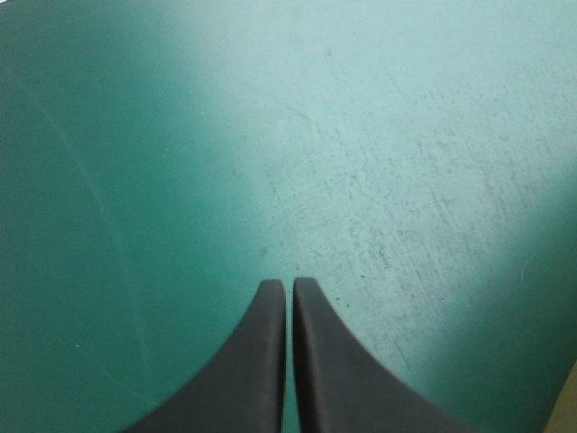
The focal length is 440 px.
Tell me if pixel x=324, y=326 is beyond 170 mm from the camera. (yes/no)
no
From where the camera stands, is pixel x=435, y=245 or pixel x=233, y=409 closer?
Between pixel x=435, y=245 and pixel x=233, y=409, the one closer to the camera is pixel x=233, y=409.
Along the viewing direction, how far away is pixel x=356, y=280? A rough figure will do.
Judging by eye, pixel x=356, y=280 is 395 mm from the camera.
How far off is pixel x=266, y=78 from whoever took this picture? A rough figure will do.
Relative to the camera, pixel x=266, y=78 sits at a depth of 457 mm.
